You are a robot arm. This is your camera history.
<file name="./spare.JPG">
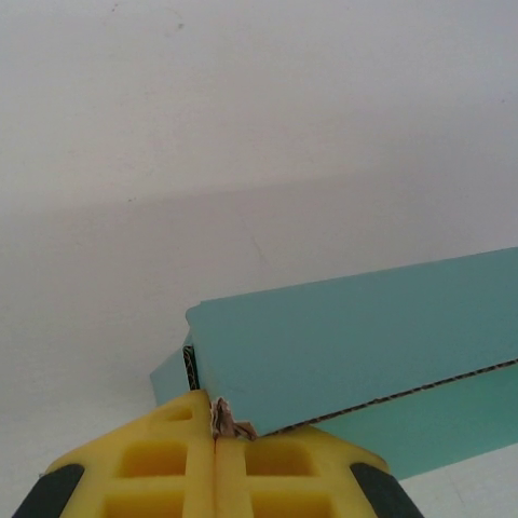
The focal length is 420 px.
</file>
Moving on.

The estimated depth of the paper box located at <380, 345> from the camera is 3.5 inches.
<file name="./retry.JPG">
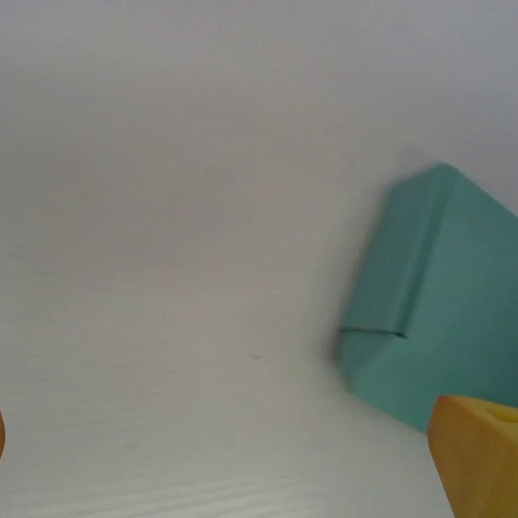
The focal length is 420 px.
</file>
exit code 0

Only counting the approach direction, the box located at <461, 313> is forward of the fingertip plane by 4.4 inches.
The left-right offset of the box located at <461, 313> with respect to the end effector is 4.8 inches to the right.
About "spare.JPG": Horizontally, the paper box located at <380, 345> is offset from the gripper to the right.
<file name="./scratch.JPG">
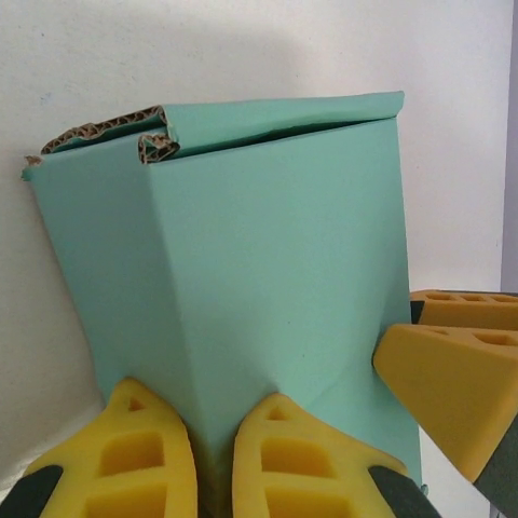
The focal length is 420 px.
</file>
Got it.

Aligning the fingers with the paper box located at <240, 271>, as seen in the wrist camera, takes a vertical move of 1.5 inches up.
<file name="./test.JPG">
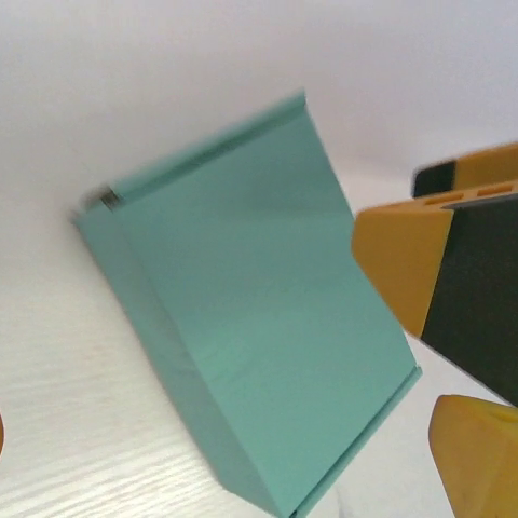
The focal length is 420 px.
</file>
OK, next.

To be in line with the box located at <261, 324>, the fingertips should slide 0.6 inches to the right.
